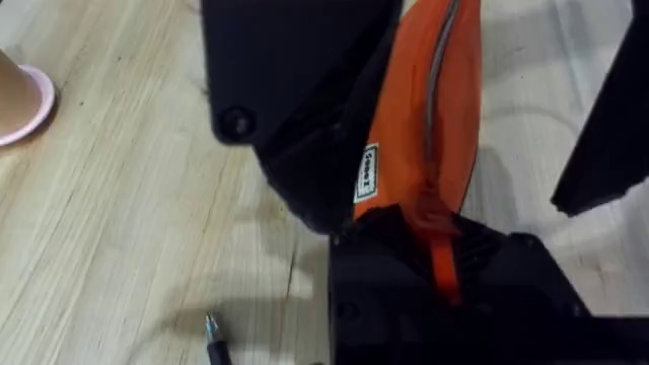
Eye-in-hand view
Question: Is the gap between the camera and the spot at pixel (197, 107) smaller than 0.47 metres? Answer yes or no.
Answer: yes

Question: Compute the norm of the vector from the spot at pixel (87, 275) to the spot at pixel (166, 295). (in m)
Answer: The distance of the spot at pixel (87, 275) from the spot at pixel (166, 295) is about 0.057 metres.

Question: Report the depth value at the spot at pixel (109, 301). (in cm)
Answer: Seen from the camera, the spot at pixel (109, 301) lies at a depth of 24.3 centimetres.

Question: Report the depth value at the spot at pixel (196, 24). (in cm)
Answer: Measured from the camera, the spot at pixel (196, 24) is 34.7 centimetres away.

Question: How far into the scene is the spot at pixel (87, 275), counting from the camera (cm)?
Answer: Measured from the camera, the spot at pixel (87, 275) is 24.9 centimetres away.

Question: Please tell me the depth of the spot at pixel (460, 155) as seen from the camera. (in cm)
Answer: Seen from the camera, the spot at pixel (460, 155) lies at a depth of 19.3 centimetres.

